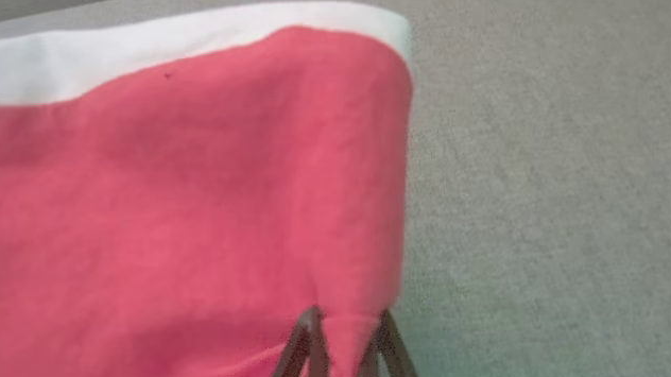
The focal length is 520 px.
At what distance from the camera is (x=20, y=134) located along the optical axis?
121mm

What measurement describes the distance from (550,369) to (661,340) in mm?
37

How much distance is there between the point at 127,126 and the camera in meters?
0.118

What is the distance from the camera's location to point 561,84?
22.6 centimetres

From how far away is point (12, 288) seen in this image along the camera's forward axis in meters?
0.123

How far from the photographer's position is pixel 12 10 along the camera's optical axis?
0.438 meters

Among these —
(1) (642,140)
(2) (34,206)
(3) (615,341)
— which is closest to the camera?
(2) (34,206)

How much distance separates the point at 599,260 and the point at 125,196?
0.478 feet

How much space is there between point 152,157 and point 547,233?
130 mm

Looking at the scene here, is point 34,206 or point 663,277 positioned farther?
point 663,277

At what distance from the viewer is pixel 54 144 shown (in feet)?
0.397

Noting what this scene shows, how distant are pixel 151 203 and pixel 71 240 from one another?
0.022 m

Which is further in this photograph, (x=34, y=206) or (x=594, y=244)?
(x=594, y=244)

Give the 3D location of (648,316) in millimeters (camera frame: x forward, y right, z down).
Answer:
(157, 97, 39)

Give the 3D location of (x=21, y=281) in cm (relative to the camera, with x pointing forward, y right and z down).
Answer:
(12.3, -7.5, 2.2)

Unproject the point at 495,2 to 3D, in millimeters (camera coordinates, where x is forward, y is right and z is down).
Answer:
(273, 78, -89)

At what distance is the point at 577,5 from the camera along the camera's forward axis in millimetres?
268

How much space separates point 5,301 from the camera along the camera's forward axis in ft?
0.401

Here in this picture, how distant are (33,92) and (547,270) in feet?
0.501

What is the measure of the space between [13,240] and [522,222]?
6.01 inches

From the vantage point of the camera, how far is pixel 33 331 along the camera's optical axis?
121 millimetres

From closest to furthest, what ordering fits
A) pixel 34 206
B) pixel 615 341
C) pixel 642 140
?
pixel 34 206 → pixel 615 341 → pixel 642 140

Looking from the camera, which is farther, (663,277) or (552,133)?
(552,133)
